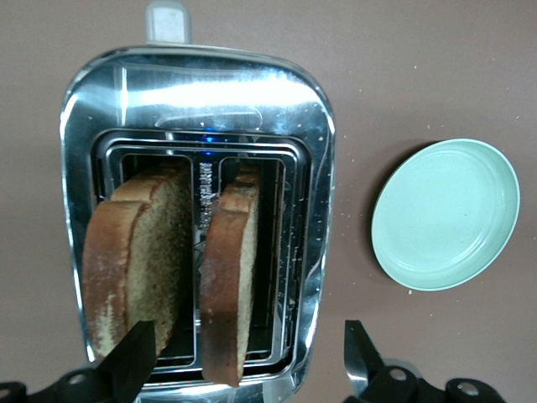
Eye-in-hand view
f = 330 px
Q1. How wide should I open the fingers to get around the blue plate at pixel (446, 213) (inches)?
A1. 7.8

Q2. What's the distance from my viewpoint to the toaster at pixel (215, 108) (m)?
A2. 0.169

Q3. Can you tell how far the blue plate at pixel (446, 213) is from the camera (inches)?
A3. 16.5

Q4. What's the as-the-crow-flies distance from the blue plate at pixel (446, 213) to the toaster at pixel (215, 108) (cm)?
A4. 36.5

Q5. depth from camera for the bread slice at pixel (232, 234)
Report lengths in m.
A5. 0.158

